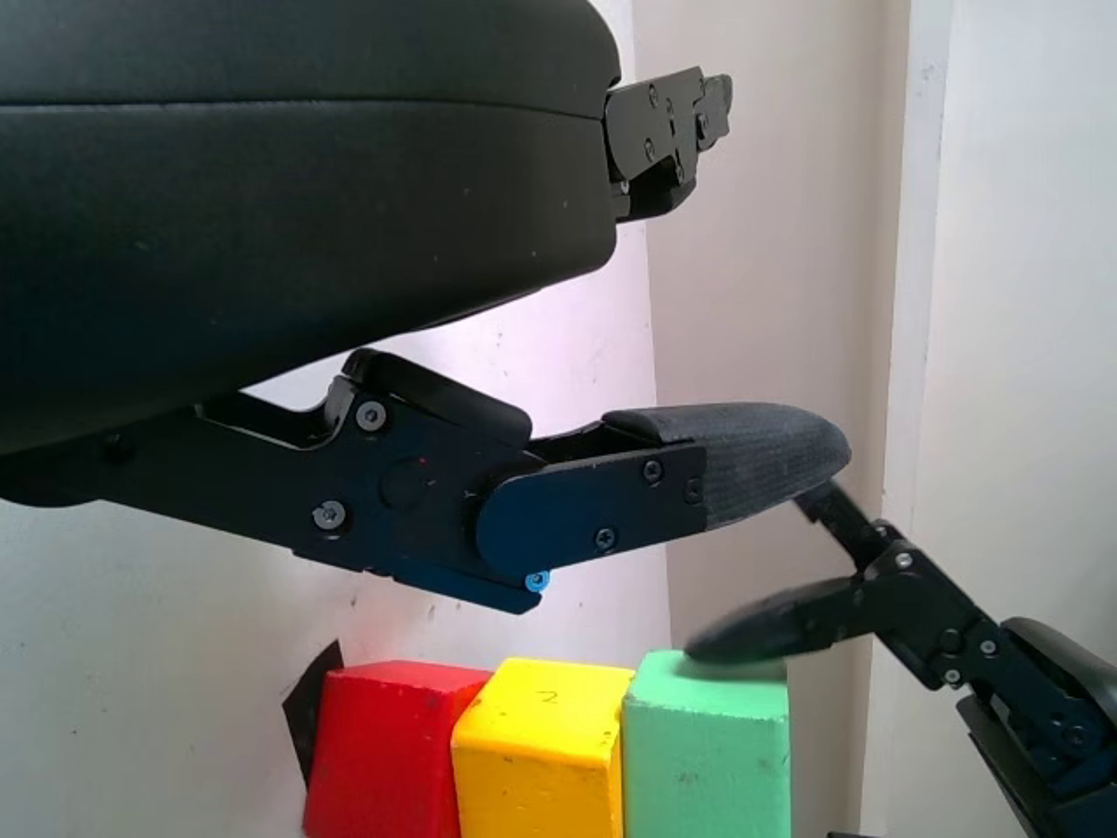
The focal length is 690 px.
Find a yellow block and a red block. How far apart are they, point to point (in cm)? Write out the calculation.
Yellow block: at (536, 741), depth ≈ 18.3 cm
Red block: at (381, 777), depth ≈ 19.4 cm
Gap in the image plane ≈ 4.7 cm
Depth gap = 19.4 - 18.3 = 1.1 cm
Distance = √(gap in the image plane² + depth gap²) = √(4.7² + 1.1²) = 4.8 cm
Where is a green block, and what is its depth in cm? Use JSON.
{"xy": [676, 728], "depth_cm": 18.8}
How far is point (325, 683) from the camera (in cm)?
20.3
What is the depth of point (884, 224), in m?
0.498
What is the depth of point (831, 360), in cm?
55.4
